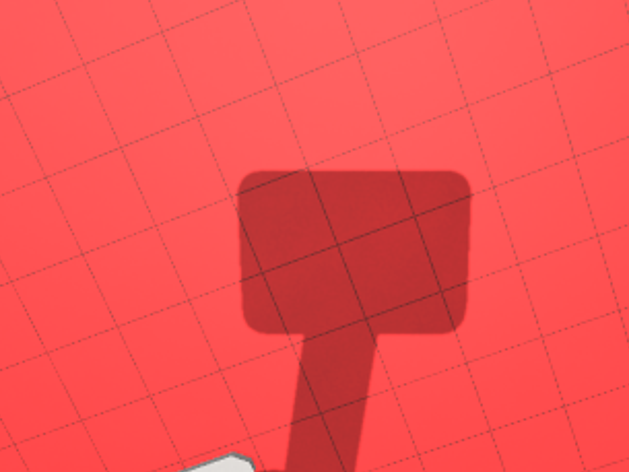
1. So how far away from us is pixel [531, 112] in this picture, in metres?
roughly 0.129 metres
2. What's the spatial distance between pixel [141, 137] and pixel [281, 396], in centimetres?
roughly 5.8 centimetres
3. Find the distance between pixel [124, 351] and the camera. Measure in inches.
roughly 5.6 inches
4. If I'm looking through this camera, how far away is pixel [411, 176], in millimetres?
roughly 133 millimetres
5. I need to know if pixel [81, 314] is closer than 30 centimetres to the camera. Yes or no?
yes
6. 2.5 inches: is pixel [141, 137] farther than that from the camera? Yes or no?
yes
